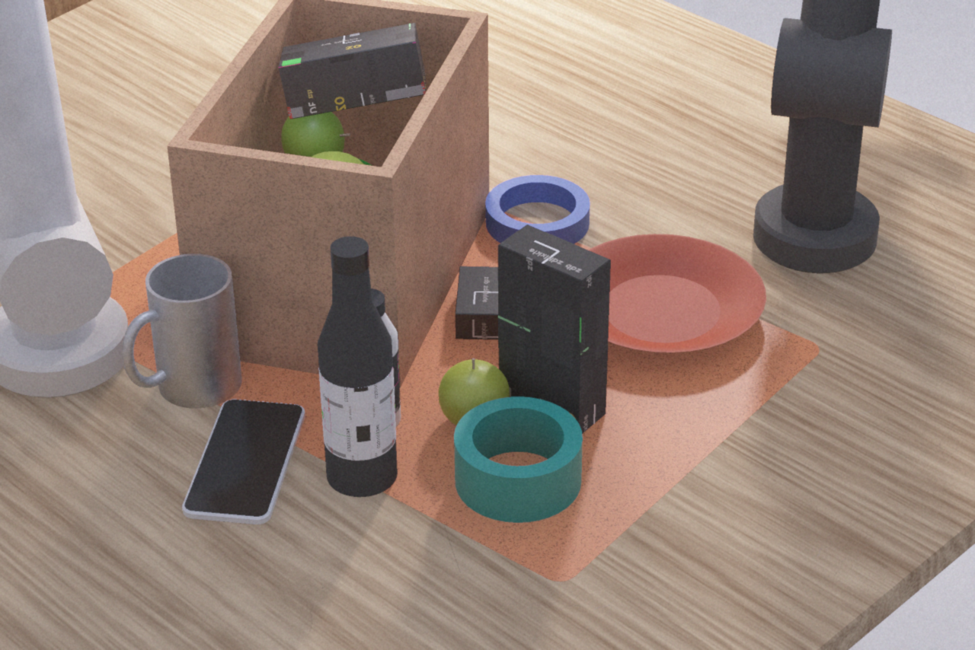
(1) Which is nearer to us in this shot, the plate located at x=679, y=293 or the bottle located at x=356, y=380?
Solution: The bottle, by the look of it.
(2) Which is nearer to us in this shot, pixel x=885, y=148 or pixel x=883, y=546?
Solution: Pixel x=883, y=546, by the look of it.
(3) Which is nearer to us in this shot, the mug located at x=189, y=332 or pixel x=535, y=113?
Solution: The mug located at x=189, y=332, by the look of it.
